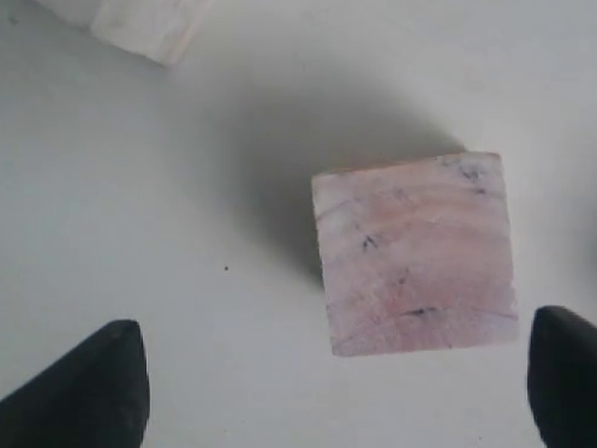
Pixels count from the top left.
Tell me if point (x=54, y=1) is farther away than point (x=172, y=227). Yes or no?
no
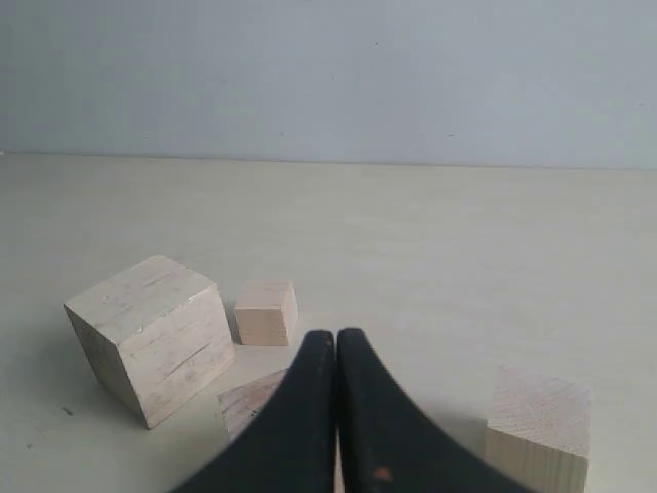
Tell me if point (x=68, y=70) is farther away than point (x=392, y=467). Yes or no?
yes
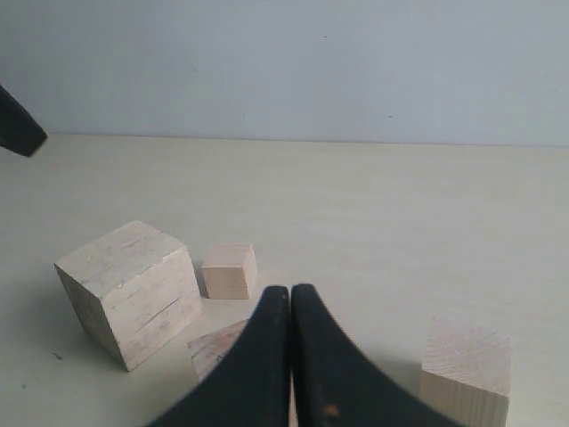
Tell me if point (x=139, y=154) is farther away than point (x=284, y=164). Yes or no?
yes
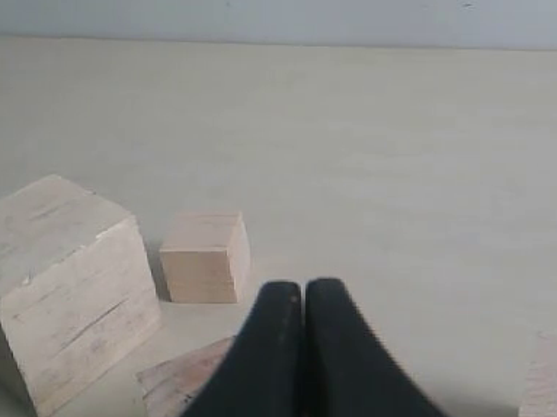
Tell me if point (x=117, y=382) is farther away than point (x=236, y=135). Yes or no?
no
